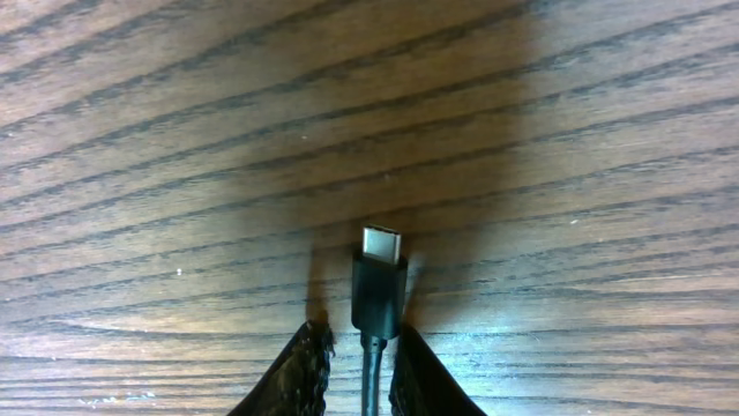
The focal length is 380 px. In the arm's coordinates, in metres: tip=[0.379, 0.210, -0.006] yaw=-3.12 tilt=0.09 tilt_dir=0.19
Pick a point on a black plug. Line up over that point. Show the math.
Black plug: at (381, 266)
Spot straight below the gripper: (365, 344)
Error right in the picture ≈ 0.004 m
Error up in the picture ≈ 0.025 m
Picture right, in the arm's axes = (cos(yaw), sin(yaw)) = (cos(-3.12), sin(-3.12)) = (-1.000, -0.022)
Picture up, in the arm's axes = (-sin(yaw), cos(yaw)) = (0.022, -1.000)
Move = error right × picture right + error up × picture up = 0.004 × (-1.000, -0.022) + 0.025 × (0.022, -1.000) = (-0.003, -0.025) m
New position = tip + move = (0.379, 0.210) + (-0.003, -0.025) = (0.376, 0.185) m
Length of the move = √((-0.003)² + (-0.025)²) = 0.025 m
Lined up before moving (within 0.02 m)? 0.025 ≥ 0.02, so no
